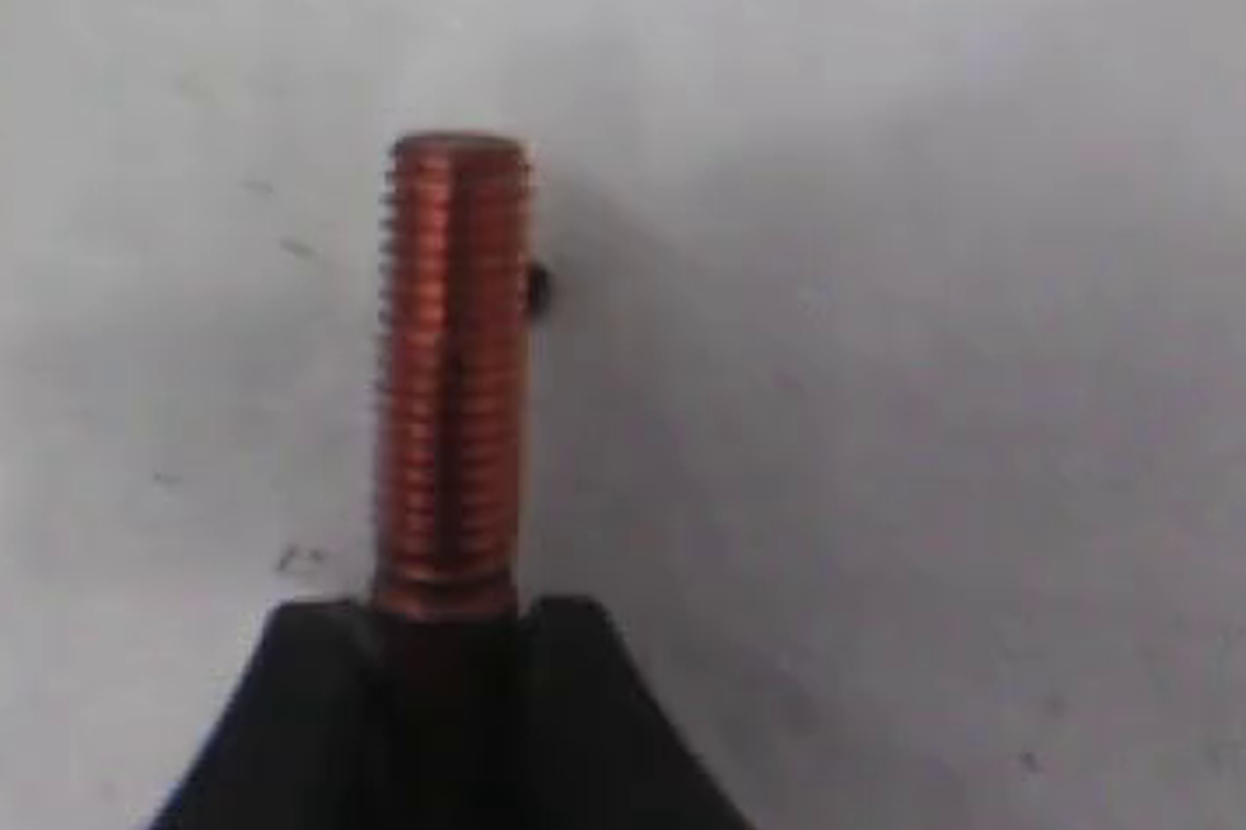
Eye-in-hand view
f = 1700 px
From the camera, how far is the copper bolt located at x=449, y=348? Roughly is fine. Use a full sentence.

The picture puts the copper bolt located at x=449, y=348 at a depth of 0.10 m.

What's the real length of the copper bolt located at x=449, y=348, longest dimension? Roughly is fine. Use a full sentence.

Lengthwise, the copper bolt located at x=449, y=348 comes in at around 0.03 m.

